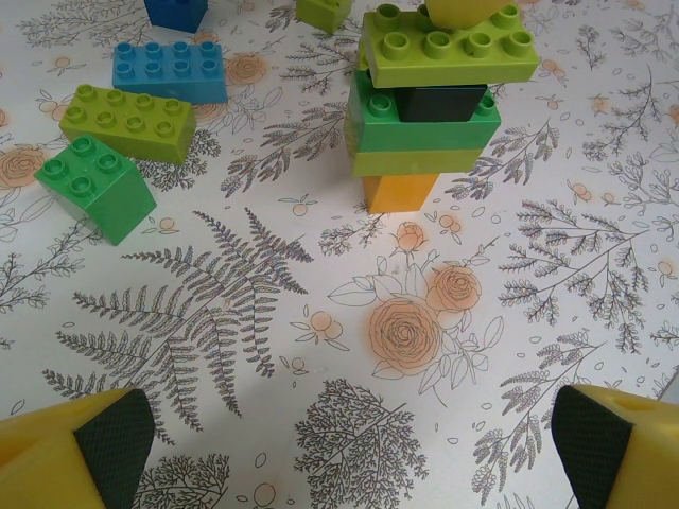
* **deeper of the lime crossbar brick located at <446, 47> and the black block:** The black block
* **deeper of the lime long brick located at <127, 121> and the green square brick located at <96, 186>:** The lime long brick
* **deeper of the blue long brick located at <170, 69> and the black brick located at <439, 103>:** The blue long brick
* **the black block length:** 34 mm
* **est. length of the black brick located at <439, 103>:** 34 mm
